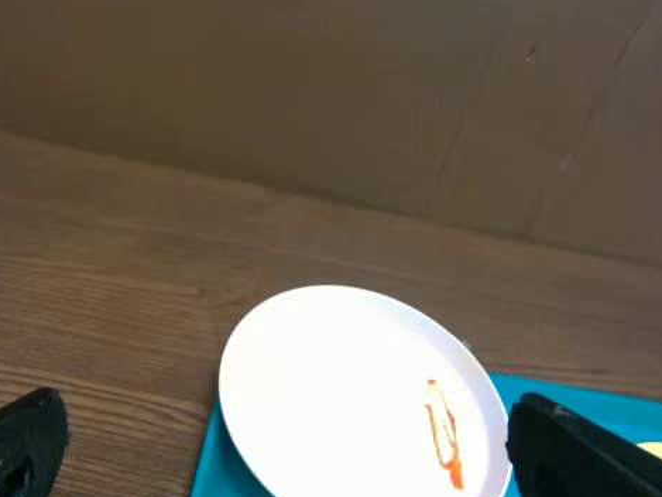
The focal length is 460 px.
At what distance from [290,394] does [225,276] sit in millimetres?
150

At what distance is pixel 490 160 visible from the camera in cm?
59.5

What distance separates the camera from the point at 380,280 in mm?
475

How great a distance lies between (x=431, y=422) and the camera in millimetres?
311

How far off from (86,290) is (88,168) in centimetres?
24.9

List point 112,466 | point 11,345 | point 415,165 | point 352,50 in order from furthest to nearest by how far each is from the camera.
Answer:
point 415,165 → point 352,50 → point 11,345 → point 112,466

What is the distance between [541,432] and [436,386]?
25.4 cm

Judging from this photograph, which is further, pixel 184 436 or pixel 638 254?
pixel 638 254

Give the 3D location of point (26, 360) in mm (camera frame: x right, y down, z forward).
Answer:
(-200, 74, 281)

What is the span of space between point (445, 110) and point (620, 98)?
0.196 metres

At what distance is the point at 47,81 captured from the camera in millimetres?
559

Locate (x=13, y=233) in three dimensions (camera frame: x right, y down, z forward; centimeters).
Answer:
(-29.1, -1.4, 39.2)

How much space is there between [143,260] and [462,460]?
0.996 ft

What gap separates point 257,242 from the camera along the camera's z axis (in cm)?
48.3

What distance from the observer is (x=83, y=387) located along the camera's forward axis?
0.905ft

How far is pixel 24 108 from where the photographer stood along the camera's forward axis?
57.8 centimetres

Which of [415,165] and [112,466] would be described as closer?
[112,466]

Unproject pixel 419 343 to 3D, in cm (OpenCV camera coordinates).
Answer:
(6.6, 7.1, 35.1)

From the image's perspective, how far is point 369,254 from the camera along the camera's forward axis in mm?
514

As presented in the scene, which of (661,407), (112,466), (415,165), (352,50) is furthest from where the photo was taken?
(415,165)

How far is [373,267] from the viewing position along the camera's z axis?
495 mm

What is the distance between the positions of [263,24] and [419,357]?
403 millimetres

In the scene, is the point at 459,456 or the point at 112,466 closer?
the point at 112,466
